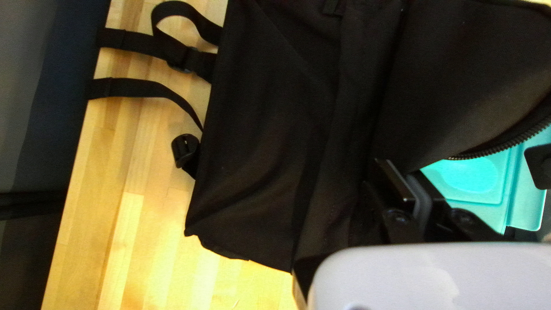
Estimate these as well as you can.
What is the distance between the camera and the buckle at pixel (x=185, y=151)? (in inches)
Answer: About 12.8 inches from the camera.
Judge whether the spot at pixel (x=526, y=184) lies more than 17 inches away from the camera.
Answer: No.
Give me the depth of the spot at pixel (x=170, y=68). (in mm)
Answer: Close to 391 millimetres.
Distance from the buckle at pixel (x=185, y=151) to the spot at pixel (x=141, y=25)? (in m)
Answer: Roughly 0.192 metres.
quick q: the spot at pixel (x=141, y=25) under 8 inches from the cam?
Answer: No.
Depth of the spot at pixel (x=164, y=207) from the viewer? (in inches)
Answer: About 15.1 inches.
